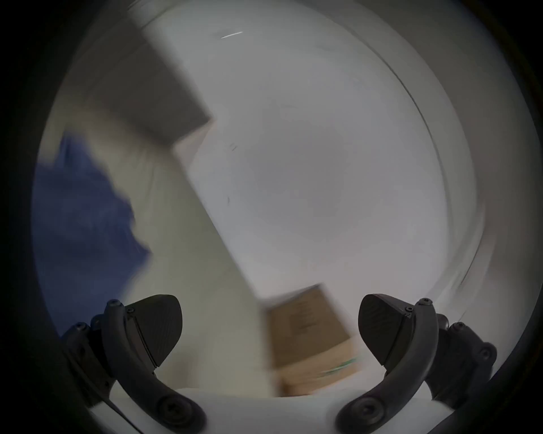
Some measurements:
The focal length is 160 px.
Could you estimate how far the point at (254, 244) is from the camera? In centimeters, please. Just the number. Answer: 112.3
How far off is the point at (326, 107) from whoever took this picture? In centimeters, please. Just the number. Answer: 105.8
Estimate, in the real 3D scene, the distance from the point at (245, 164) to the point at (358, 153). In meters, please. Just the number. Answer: 0.918
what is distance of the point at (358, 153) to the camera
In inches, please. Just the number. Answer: 44.7
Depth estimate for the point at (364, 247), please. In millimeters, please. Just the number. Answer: 1255
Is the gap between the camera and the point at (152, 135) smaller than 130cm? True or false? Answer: true
